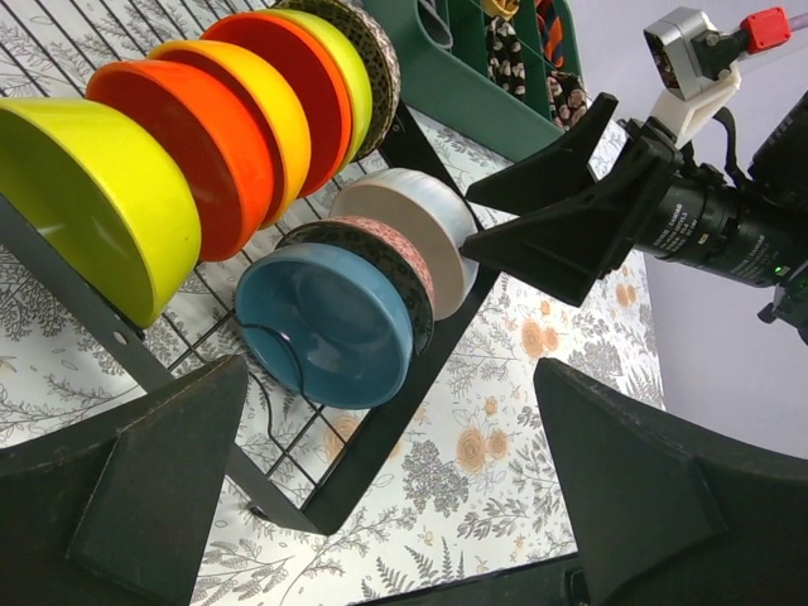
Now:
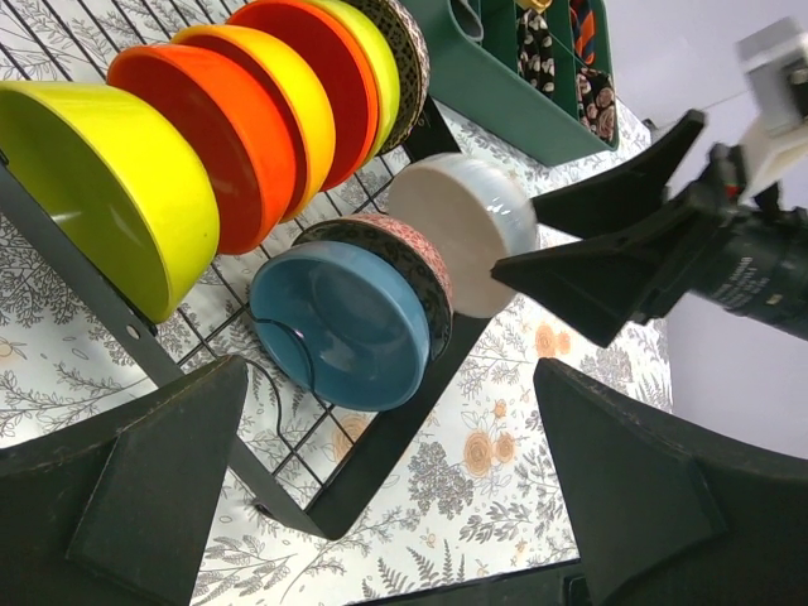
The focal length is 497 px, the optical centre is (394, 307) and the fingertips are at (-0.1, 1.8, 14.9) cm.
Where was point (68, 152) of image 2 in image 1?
[51, 164]
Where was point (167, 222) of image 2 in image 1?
[149, 228]
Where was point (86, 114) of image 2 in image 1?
[67, 126]
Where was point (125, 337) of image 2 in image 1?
[113, 344]
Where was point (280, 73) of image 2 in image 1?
[254, 84]
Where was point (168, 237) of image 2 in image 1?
[151, 243]
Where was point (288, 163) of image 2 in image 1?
[265, 170]
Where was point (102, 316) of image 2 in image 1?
[90, 326]
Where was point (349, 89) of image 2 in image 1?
[321, 97]
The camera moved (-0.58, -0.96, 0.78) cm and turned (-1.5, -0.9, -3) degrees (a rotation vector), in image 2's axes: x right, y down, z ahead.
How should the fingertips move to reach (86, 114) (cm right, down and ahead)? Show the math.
Same point in image 1: (67, 126)
Lens distortion: small
Without the rotation = (67, 126) rotated by (1.5, 0.9, 3) degrees = (85, 96)
Parallax in y = 96 − 114 = -18 px
Pixels from centre = 96 − 307 = -211 px
Depth = (focal length × move down − pixels from centre × move ahead) ÷ parallax = (497 × (-0.96) − (-211) × 0.78) ÷ (-18) = (-477.12 − (-164.58)) ÷ (-18) = -312.54 ÷ (-18) = 17.4 cm
Right of the camera ≈ -11.0 cm
Down from the camera ≈ -6.8 cm
From the fingertips = (right, down, depth) − fingertips = (-11.0, -6.8, 17.4) − (-0.1, 1.8, 14.9) = (-10.9, -8.6, 2.5) cm
Would the fingertips close on that exact spot? no
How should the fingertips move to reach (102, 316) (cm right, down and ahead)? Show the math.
Same point in image 1: (90, 326)
Lens distortion: small
Without the rotation = (90, 326) rotated by (1.5, 0.9, 3) degrees = (100, 297)
Parallax in y = 297 − 316 = -19 px
Pixels from centre = 297 − 307 = -10 px
Depth = (focal length × move down − pixels from centre × move ahead) ÷ parallax = (497 × (-0.96) − (-10) × 0.78) ÷ (-19) = (-477.12 − (-7.8)) ÷ (-19) = -469.32 ÷ (-19) = 24.7 cm
Right of the camera = (x − centre x) × depth ÷ focal length = (102 − 394) × 24.7 ÷ 497 = -14.5 cm
Down from the camera = (y − centre y) × depth ÷ focal length = (316 − 307) × 24.7 ÷ 497 = 0.4 cm
From the fingertips = (right, down, depth) − fingertips = (-14.5, 0.4, 24.7) − (-0.1, 1.8, 14.9) = (-14.4, -1.4, 9.8) cm
Would the fingertips close on that exact spot? no
